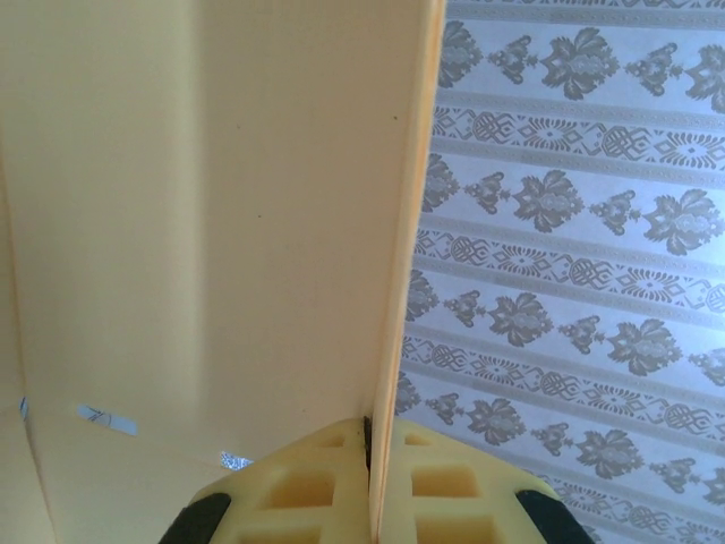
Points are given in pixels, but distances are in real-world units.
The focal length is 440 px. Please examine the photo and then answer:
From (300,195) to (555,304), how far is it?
0.49 m

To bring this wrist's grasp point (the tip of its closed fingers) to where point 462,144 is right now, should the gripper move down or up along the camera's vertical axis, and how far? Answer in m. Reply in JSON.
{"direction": "up", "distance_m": 0.180}

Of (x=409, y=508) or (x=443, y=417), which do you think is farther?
(x=443, y=417)

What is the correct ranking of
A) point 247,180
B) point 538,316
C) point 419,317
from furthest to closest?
point 419,317, point 538,316, point 247,180

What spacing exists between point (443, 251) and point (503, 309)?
0.10m

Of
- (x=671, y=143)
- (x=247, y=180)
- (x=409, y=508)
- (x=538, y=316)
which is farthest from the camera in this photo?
(x=538, y=316)

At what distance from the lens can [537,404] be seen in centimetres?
54.3

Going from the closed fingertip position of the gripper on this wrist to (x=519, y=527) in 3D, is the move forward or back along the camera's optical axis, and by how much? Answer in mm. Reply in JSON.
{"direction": "back", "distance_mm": 39}

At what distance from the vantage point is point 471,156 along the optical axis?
0.50 metres

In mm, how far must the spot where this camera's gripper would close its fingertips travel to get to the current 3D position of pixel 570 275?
467

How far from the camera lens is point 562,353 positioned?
20.46 inches

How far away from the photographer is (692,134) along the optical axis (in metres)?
0.43

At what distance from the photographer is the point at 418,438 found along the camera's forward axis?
0.08 m

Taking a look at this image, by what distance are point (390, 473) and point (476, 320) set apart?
49.4 centimetres

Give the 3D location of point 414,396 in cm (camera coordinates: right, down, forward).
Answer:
(6.5, 16.7, 59.5)

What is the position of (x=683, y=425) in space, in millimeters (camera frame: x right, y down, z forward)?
(359, 174, 494)

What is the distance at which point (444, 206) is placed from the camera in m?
0.53

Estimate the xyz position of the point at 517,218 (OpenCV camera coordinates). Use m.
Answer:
(0.172, -0.061, 0.503)

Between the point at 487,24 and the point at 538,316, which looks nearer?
the point at 487,24

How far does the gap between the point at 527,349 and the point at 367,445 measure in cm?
49.9

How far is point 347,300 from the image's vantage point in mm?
81

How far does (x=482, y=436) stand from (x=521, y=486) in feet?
1.84

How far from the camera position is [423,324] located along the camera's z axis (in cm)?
56.8

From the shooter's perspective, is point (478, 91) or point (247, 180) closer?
point (247, 180)

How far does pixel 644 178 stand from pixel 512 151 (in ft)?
0.45

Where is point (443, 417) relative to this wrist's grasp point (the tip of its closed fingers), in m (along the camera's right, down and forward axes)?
(0.102, 0.159, 0.495)

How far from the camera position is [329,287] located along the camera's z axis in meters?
0.08
